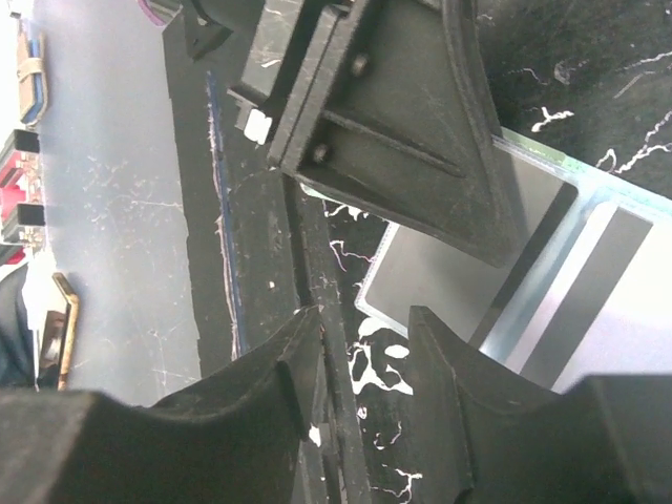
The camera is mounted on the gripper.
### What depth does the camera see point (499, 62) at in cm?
19.0

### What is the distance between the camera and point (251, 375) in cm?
8.7

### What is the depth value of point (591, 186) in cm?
15.5

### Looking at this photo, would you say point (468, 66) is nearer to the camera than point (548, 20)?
Yes

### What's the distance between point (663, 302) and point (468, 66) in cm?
9.7

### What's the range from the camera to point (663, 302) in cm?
13.7

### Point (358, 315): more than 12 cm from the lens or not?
Yes

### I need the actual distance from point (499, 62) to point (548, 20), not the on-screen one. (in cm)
2.4

